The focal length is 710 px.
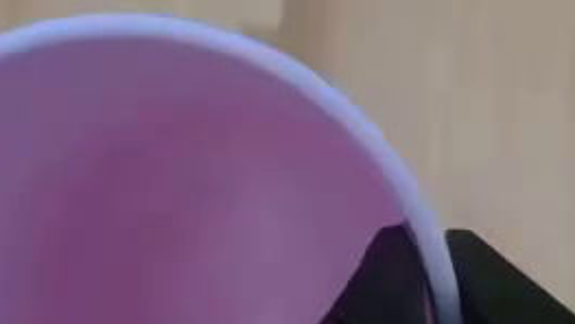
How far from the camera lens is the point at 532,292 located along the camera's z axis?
0.08 meters

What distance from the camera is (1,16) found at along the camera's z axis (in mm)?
257

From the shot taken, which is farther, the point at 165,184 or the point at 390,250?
the point at 165,184

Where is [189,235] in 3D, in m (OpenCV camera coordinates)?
(-0.019, 0.015, 0.150)

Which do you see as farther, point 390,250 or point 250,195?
point 250,195

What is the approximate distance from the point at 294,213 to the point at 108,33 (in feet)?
0.19

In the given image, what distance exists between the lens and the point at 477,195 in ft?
0.71

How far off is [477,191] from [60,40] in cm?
14.6

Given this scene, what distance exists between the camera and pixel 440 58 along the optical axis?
0.735ft

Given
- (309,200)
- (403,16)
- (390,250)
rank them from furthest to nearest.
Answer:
(403,16) → (309,200) → (390,250)

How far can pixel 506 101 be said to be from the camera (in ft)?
0.71

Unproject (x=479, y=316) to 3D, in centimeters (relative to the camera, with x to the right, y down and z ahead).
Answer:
(2.2, 1.7, 7.8)

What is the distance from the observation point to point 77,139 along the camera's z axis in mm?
128

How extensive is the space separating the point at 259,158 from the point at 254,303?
32 millimetres

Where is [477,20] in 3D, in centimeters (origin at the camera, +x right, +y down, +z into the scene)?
(6.2, -4.6, 22.3)

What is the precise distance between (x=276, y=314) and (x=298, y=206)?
0.95 inches

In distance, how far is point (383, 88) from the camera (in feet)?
0.74

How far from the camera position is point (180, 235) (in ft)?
0.49

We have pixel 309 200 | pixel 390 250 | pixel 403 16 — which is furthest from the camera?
pixel 403 16

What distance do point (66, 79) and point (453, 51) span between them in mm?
142

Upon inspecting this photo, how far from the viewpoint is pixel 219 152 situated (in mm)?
140

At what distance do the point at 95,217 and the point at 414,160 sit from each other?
0.364 ft
